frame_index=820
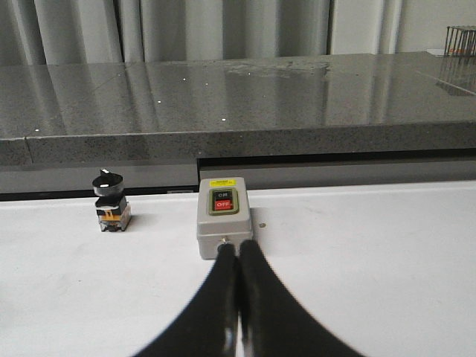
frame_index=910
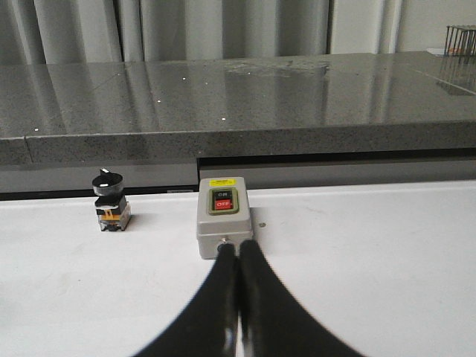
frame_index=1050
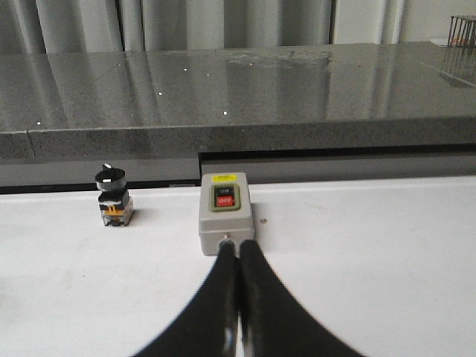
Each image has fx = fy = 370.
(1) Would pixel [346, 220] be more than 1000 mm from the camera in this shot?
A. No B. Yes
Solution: A
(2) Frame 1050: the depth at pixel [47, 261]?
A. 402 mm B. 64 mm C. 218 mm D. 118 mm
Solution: A
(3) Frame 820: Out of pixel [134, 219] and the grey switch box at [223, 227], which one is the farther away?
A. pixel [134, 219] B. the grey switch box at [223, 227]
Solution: A
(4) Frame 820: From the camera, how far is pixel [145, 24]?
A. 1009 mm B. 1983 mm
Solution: A
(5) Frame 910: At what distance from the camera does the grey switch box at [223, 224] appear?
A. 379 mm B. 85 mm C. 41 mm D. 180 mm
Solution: A
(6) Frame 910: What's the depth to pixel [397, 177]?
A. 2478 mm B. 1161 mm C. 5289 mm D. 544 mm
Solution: D
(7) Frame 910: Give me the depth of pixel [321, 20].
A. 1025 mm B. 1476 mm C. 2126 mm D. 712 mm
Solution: A
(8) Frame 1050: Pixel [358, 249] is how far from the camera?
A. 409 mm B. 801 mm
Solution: A
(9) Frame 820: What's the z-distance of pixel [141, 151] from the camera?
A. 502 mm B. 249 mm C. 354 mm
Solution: A
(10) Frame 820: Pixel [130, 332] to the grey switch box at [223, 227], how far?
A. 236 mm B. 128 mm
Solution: B
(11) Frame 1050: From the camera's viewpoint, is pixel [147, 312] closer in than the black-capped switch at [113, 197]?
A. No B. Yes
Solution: B
